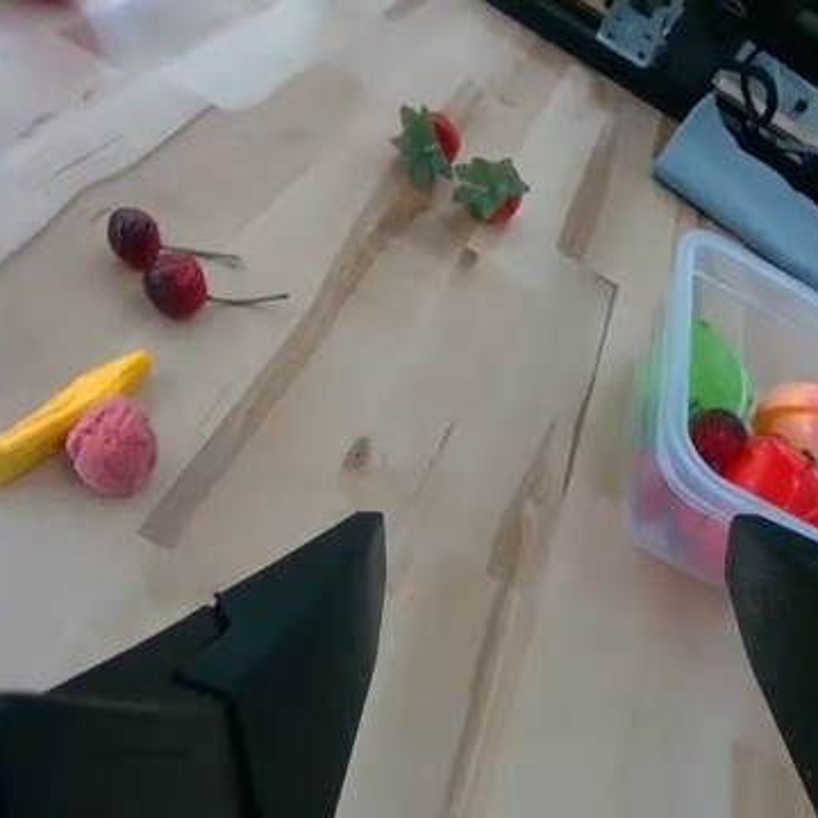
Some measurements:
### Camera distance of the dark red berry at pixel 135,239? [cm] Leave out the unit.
27.5

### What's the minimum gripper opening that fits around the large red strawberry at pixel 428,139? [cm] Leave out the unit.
3.2

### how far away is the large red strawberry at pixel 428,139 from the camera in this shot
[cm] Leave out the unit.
38.8

